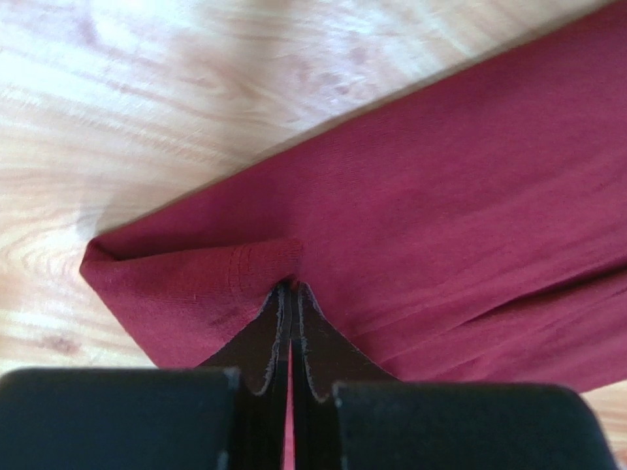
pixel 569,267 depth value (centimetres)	20.1
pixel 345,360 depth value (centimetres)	8.2
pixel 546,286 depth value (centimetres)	20.8
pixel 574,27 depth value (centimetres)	13.6
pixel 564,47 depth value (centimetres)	13.8
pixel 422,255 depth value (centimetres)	18.4
